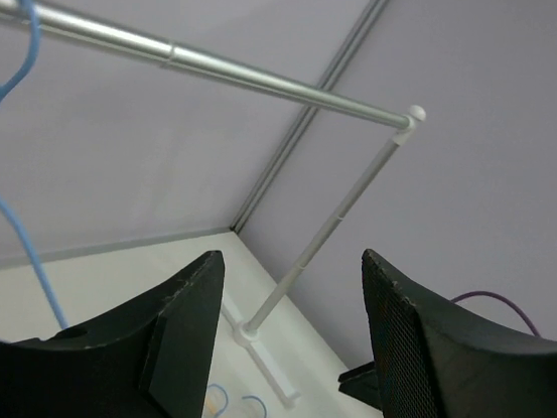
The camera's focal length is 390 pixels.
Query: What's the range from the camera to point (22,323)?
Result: 0.68 m
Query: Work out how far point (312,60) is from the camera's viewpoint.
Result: 0.95 m
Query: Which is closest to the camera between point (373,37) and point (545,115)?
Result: point (545,115)
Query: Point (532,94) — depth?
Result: 0.77 m
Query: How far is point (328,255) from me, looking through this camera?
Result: 1.07 m
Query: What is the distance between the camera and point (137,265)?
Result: 0.91 m
